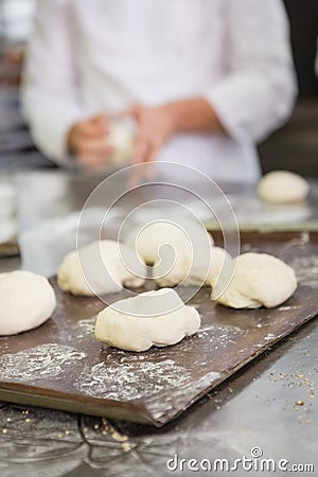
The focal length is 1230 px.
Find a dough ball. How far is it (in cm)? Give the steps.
Location: (146, 321)
Opposite edges: (95, 329), (198, 314)
Span in the image = √((198 - 95)² + (329 - 314)²) = 104 px
True span ≈ 10.5 cm
Distance from the camera = focal length · true span / span in the image = 1230 · 10.5 / 104 = 124.2 cm
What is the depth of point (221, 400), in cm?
115.8
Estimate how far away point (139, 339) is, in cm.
123.0
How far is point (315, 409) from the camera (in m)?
1.133
